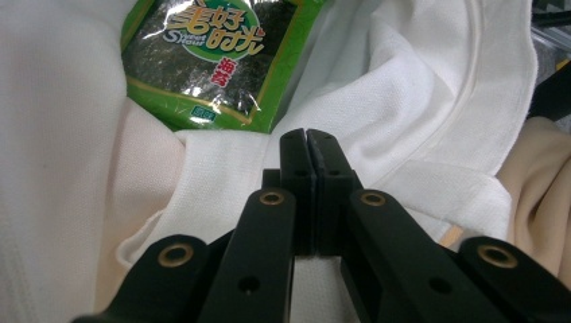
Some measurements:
distance from point [222, 109] to point [76, 171]? I need it in cm.
7.6 cm or so.

I wonder if point [222, 109] is further away from the camera than point [166, 256].
Yes

I'd like to know the distance between point [166, 256] and point [533, 205]. I need it in cm.
Close to 33.9 cm.

